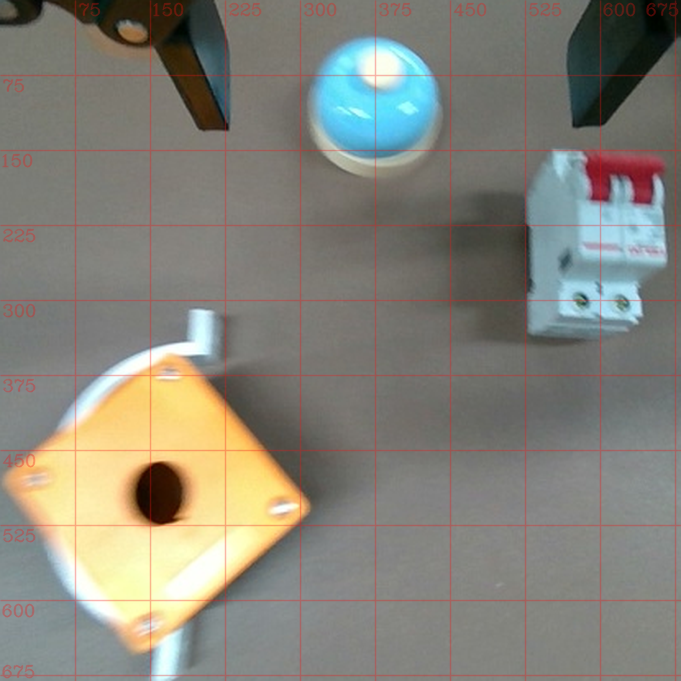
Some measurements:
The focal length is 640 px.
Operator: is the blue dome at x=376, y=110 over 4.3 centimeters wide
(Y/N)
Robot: Y.
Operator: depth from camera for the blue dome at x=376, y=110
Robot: 29.3 centimeters.
